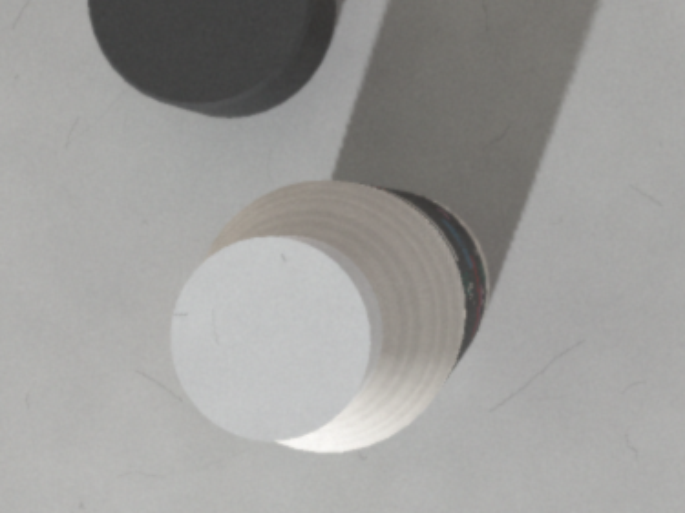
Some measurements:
At what distance from the camera does the bottle at <322, 320> appear, in centimetres?
Answer:
18.1
Distance of the spot at <344, 177> from camera < 80 centimetres? True or false?
Answer:
true
What's the camera depth reading for the spot at <541, 59>, in centimetres?
Answer:
31.3
Find the depth of the spot at <212, 333>. (Unit: centimetres)
Answer:
18.4
Roughly how far is the bottle at <322, 320> from the spot at <212, 333> in the actual scene, in centimetres?
Answer:
1.7
